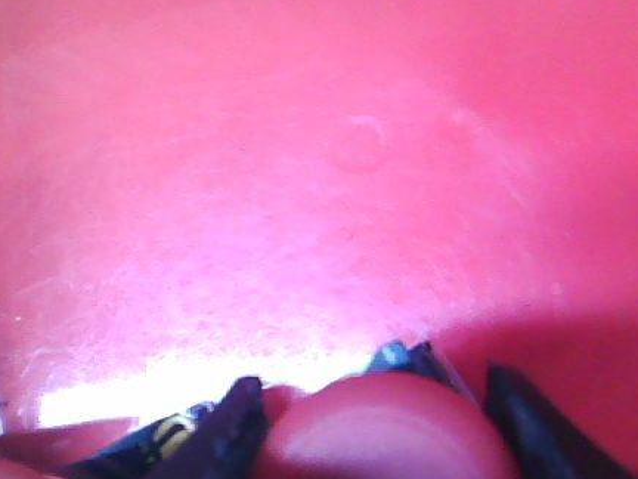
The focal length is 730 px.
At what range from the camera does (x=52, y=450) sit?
200 mm

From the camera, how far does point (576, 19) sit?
178 mm

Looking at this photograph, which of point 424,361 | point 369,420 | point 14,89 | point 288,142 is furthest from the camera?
point 14,89

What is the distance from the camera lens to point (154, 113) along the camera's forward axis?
0.205 m

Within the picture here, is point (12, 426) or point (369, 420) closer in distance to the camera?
point (369, 420)

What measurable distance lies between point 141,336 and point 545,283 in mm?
106

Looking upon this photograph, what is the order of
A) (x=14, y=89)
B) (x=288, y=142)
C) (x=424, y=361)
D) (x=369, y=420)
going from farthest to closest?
1. (x=14, y=89)
2. (x=288, y=142)
3. (x=424, y=361)
4. (x=369, y=420)

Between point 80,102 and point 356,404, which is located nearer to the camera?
point 356,404

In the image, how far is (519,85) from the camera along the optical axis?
180mm

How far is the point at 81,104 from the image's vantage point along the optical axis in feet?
0.690

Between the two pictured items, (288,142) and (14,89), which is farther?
(14,89)

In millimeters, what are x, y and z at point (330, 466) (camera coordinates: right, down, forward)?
(1, 27, 88)

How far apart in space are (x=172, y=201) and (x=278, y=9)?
0.060 meters

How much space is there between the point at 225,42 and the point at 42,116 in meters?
0.057

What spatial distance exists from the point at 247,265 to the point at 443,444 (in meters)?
0.114

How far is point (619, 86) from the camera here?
0.571 ft

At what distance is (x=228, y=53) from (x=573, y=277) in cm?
10.9

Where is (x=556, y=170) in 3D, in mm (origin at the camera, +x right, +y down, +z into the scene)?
(58, -17, 176)

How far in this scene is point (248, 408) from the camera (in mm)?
101

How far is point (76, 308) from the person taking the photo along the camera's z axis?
0.204 meters

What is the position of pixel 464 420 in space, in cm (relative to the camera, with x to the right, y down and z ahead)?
(1.8, 2.2, 8.8)

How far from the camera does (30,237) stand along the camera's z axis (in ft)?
0.687

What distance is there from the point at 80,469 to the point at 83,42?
12.0cm
